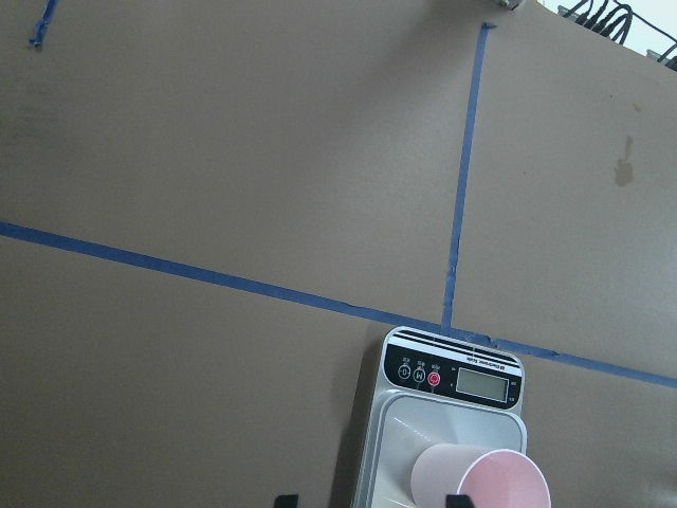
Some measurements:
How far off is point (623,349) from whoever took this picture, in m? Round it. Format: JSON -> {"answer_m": 0.54}
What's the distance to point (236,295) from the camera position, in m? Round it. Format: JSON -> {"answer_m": 0.41}
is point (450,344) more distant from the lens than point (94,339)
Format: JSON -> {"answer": true}
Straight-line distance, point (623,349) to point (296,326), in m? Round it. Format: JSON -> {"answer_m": 0.37}
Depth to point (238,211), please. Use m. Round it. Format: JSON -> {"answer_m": 0.42}
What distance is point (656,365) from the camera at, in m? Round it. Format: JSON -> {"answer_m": 0.55}
